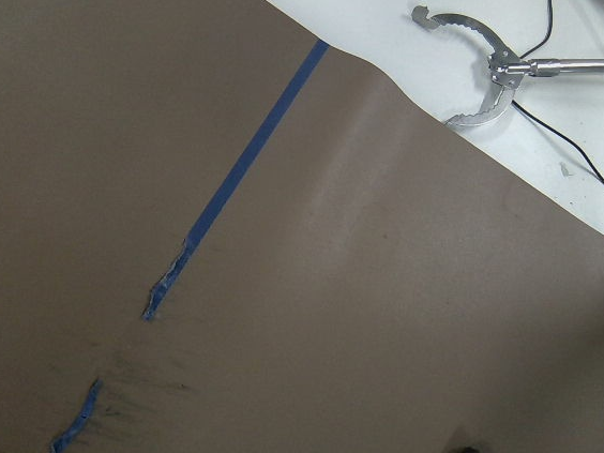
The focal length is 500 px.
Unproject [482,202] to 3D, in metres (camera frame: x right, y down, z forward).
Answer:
(0.151, -0.020, 0.414)

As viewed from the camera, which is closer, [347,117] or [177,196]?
[177,196]

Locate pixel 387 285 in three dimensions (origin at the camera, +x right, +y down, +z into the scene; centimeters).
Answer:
(6.4, 4.5, 37.6)

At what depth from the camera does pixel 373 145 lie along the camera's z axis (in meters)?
0.399

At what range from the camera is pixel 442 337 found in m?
0.379

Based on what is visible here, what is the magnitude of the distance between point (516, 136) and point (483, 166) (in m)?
0.182

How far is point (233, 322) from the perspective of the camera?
340 mm

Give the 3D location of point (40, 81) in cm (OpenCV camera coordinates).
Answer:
(-17.8, -9.9, 34.2)

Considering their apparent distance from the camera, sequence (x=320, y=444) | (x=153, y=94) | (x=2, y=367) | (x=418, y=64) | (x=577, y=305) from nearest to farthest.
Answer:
(x=2, y=367) → (x=320, y=444) → (x=153, y=94) → (x=577, y=305) → (x=418, y=64)

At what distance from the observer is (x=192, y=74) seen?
1.220 feet

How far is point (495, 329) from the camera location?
392mm

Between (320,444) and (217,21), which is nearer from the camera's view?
(320,444)

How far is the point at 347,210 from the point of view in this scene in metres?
0.381

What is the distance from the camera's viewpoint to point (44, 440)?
0.974ft

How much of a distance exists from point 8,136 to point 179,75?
121 millimetres

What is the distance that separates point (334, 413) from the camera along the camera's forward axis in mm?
345

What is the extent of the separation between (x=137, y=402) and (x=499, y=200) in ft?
1.044

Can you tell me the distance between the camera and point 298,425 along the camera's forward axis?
13.25 inches

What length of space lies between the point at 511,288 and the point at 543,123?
0.901 ft

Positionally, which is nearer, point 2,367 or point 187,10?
point 2,367

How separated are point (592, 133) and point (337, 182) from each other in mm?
404

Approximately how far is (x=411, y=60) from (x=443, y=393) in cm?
36.1

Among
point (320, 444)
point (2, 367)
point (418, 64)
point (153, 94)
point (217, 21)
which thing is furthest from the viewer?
point (418, 64)
